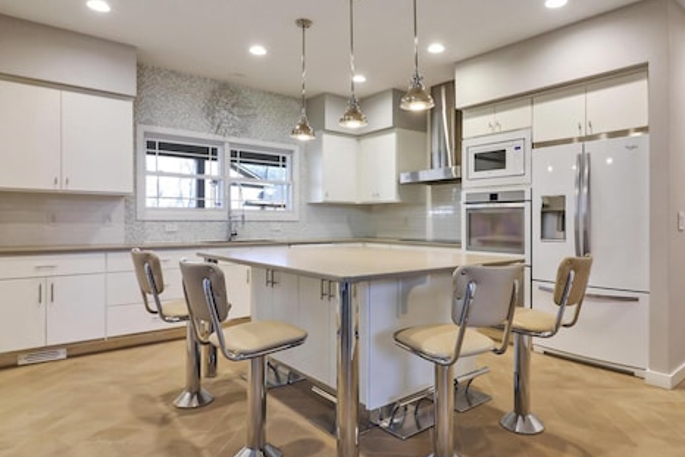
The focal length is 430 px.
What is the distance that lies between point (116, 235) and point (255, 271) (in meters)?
1.90

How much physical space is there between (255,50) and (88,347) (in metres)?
2.95

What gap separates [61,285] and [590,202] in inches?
165

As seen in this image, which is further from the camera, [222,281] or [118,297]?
[118,297]

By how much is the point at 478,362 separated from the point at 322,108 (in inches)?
142

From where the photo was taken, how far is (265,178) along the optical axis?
5504 mm

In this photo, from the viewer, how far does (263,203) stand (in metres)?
5.50

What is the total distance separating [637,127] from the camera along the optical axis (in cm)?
288

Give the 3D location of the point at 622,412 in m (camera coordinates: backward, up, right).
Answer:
(-2.40, -1.07, 1.64)

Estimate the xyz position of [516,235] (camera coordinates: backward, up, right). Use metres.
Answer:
(-3.65, -0.06, 1.53)

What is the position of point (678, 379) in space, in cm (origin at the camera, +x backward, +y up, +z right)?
(-280, -105, 232)

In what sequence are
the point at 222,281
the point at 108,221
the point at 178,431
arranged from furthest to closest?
the point at 108,221 → the point at 178,431 → the point at 222,281

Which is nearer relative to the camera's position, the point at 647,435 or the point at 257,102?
the point at 647,435

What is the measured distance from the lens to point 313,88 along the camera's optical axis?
206 inches

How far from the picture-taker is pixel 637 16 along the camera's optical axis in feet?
9.34

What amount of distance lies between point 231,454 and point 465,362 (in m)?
1.40

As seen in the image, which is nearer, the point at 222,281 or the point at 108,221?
the point at 222,281

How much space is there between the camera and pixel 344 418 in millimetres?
1836

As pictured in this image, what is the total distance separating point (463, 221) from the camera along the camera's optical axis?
407 cm

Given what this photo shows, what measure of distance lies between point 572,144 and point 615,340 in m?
1.51

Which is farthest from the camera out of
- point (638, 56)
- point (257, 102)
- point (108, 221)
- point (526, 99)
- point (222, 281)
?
point (257, 102)

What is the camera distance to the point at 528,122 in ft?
11.7

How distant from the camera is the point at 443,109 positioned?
190 inches
